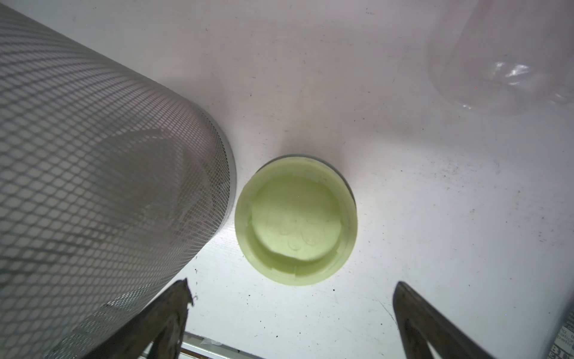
I'm the arm. In my wrist camera, how far is the pale green lid above or below where I'm pointing? Use cm.
up 1.0 centimetres
